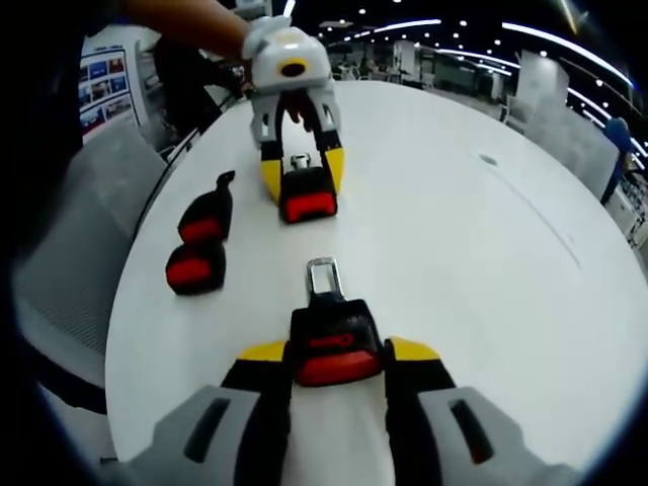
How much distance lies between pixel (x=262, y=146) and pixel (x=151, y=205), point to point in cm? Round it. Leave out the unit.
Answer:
28
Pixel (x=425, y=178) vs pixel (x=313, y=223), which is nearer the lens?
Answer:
pixel (x=313, y=223)
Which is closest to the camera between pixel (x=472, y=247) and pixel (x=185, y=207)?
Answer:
pixel (x=472, y=247)
